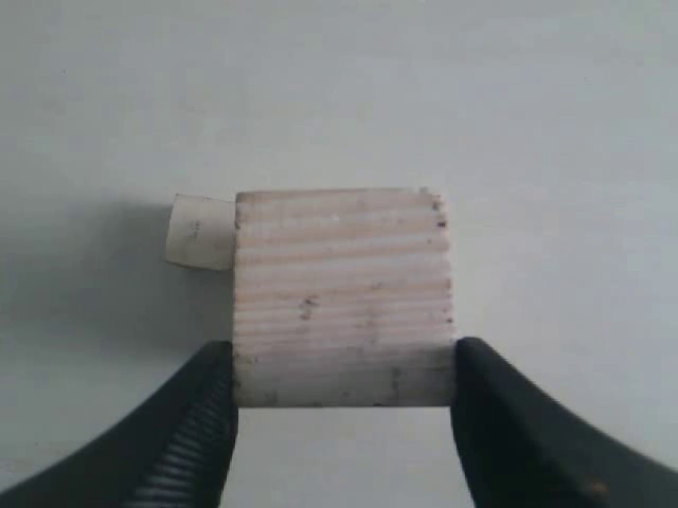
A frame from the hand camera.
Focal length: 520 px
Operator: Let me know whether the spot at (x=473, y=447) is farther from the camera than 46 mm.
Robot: Yes
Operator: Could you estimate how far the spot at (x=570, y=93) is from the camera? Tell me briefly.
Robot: Estimated at 345 mm.
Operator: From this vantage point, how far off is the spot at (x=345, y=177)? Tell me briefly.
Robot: 340 mm, roughly.
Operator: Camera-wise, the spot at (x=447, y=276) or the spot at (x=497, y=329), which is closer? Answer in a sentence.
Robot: Pretty sure it's the spot at (x=447, y=276).
